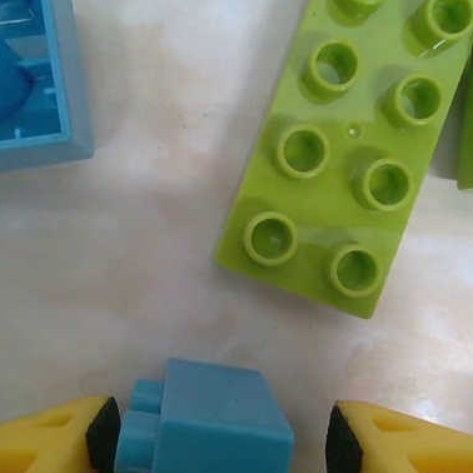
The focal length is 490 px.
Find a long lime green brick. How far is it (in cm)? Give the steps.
Pixel: (337, 167)
Opposite edges: (273, 100), (429, 157)
Span in pixels = √((429 - 273)² + (157 - 100)²) = 166 px
True span ≈ 3.0 cm
Depth = focal length × true span / span in pixels = 490 × 3.0 / 166 = 8.9 cm
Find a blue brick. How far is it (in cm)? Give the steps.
Pixel: (207, 438)
Opposite edges: (117, 445), (288, 471)
Span in pixels = √((288 - 117)² + (471 - 445)²) = 173 px
True span ≈ 2.5 cm
Depth = focal length × true span / span in pixels = 490 × 2.5 / 173 = 7.1 cm
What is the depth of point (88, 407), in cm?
8.4
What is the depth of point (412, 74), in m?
0.085
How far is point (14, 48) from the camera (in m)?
0.094
